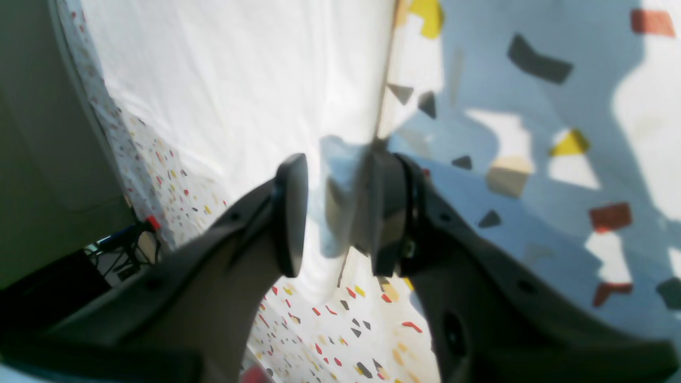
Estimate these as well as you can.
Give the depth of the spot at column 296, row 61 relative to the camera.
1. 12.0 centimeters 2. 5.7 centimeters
1
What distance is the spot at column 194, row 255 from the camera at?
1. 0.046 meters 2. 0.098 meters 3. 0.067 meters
3
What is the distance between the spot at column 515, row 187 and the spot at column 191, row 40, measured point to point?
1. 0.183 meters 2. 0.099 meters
1
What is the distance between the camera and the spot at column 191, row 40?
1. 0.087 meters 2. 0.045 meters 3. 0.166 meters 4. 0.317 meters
3
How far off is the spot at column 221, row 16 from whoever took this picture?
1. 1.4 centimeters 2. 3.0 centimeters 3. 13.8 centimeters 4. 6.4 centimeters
3
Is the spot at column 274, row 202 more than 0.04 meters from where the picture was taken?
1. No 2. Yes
2
